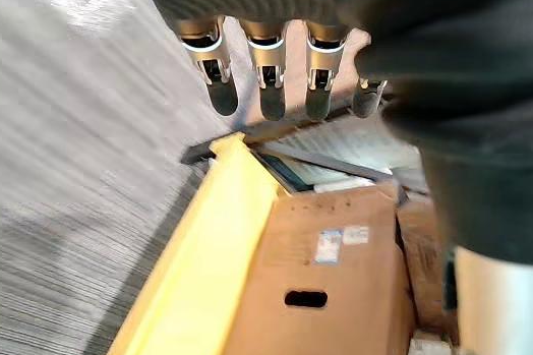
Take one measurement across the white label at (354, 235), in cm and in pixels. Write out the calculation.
Physical size ≈ 4.3 cm
Edges: (343, 235), (368, 235)
Size in the image = 368 − 343 = 25 px
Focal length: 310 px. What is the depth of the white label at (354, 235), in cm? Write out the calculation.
Depth = focal length × physical size / size in the image = 310 × 4.3 / 25 = 53.3 cm
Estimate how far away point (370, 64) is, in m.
0.062
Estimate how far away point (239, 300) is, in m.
0.557
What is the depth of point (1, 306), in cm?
44.2
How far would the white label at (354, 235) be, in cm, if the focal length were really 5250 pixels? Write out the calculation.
Depth = focal length × physical size / size in the image = 5250 × 4.3 / 25 = 903.0 cm
